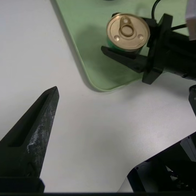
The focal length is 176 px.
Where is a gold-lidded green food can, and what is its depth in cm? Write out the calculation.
Pixel: (128, 32)
Endpoints: (106, 26), (149, 38)
Size in the image = √((149 - 106)² + (38 - 26)²) = 45 px
Real size ≈ 6.8 cm
Depth = focal length × real size / size in the image = 176 × 6.8 / 45 = 26.6 cm
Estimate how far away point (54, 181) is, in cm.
27.4
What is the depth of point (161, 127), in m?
0.35
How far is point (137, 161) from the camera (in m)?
0.32
